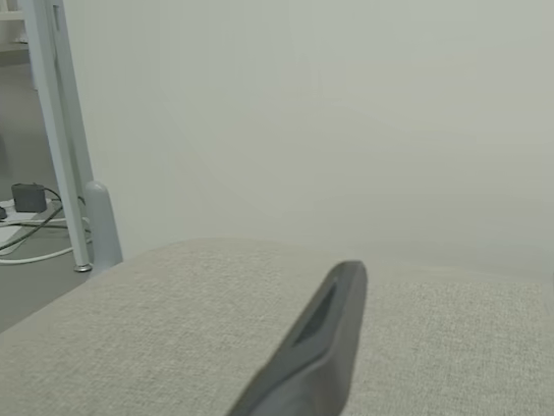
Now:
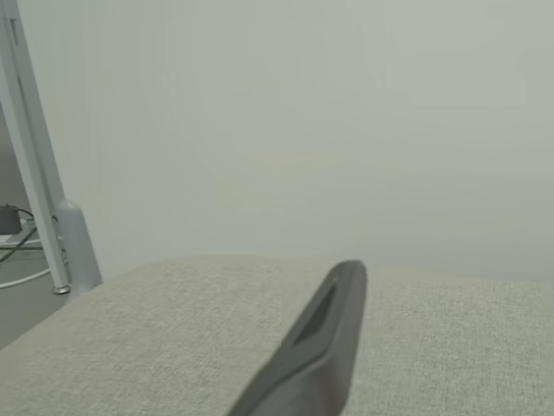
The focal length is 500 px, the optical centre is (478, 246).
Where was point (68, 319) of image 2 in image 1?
[100, 287]
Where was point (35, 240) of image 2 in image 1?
[60, 218]
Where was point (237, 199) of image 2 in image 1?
[258, 188]
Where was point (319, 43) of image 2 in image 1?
[345, 43]
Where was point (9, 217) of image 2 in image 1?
[36, 196]
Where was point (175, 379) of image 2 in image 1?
[199, 344]
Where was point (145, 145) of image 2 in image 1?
[173, 132]
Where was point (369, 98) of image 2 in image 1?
[390, 98]
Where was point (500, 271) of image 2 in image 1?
[507, 272]
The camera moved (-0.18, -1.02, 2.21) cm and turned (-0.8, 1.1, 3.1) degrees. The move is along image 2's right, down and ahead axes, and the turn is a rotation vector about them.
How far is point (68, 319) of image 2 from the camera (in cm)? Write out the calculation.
Match in image 1: (100, 287)
Lens distortion: too large to triangulate
Depth by eye ≈ 34.9 cm
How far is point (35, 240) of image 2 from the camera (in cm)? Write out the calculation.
Match in image 1: (60, 218)
Lens distortion: too large to triangulate
Depth by eye ≈ 107.9 cm
